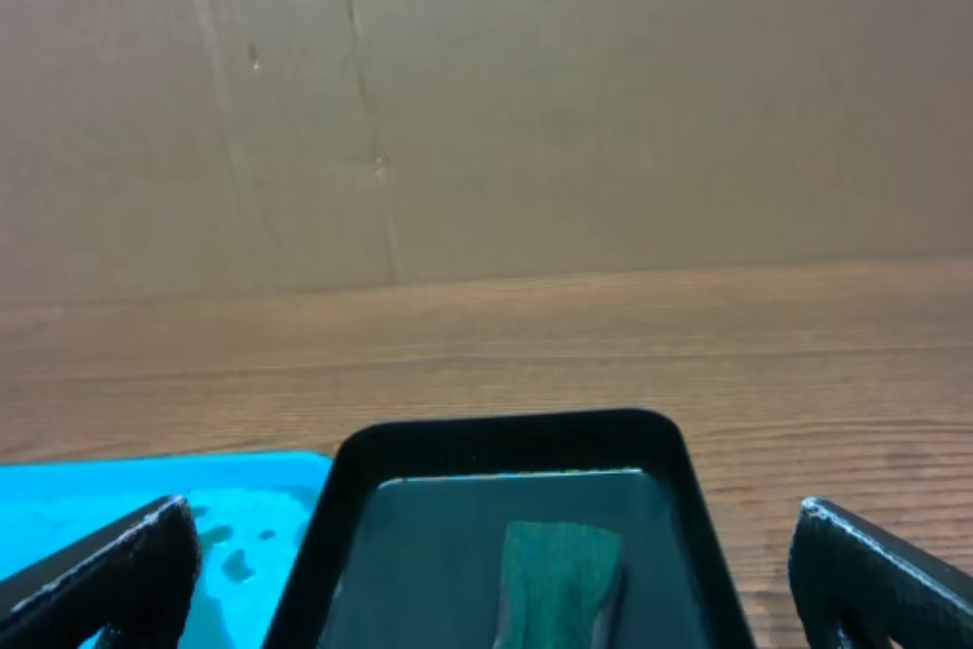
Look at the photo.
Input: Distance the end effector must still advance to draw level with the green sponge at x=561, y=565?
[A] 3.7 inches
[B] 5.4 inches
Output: B
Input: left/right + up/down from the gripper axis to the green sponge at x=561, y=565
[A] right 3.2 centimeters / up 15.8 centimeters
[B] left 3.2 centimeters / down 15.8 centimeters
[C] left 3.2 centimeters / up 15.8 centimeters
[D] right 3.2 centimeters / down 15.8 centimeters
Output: D
